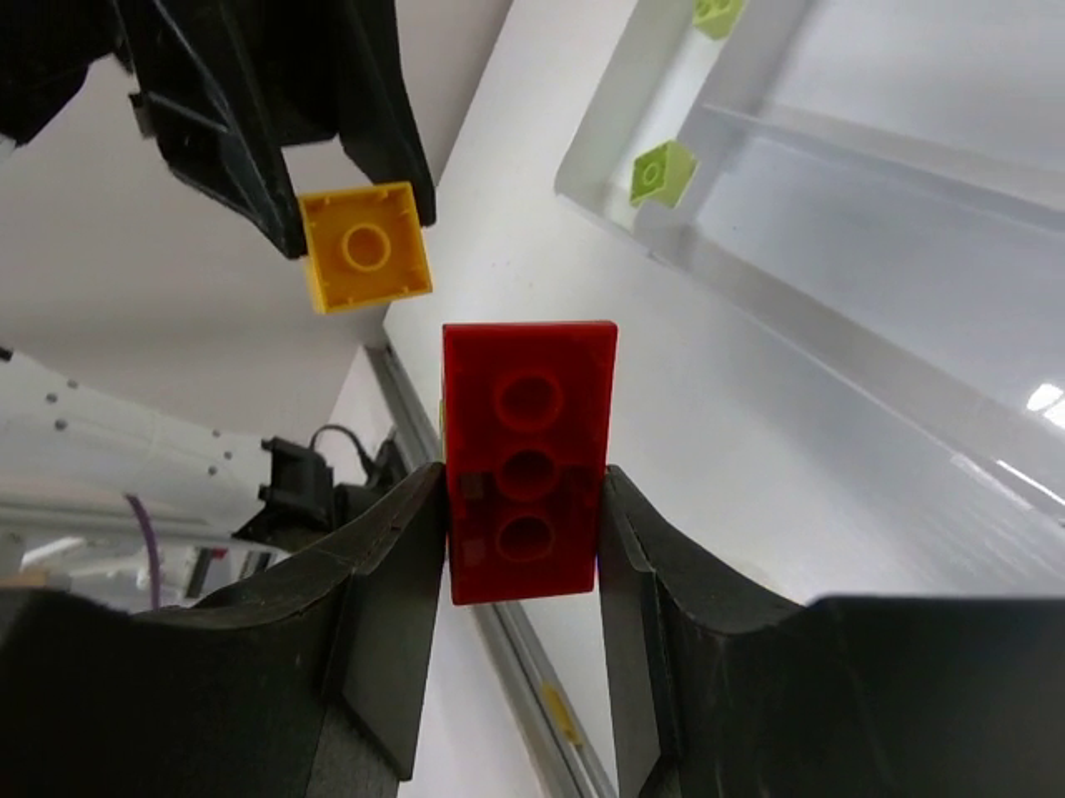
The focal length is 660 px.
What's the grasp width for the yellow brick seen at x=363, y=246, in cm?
roughly 3.2 centimeters
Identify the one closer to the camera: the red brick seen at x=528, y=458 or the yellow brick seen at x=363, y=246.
the red brick
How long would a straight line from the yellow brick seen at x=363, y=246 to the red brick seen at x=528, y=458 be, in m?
roughly 0.090 meters
